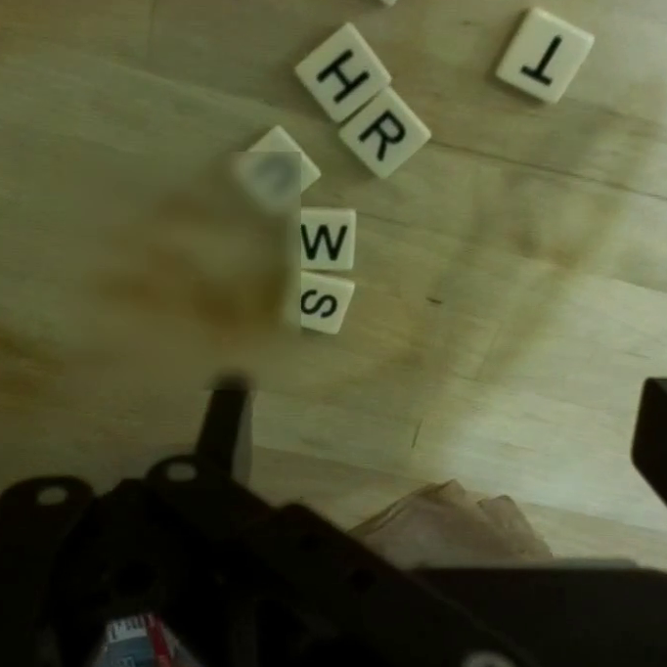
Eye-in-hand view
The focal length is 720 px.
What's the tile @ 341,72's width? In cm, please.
1.9 cm
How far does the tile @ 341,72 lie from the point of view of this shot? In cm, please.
18.7 cm
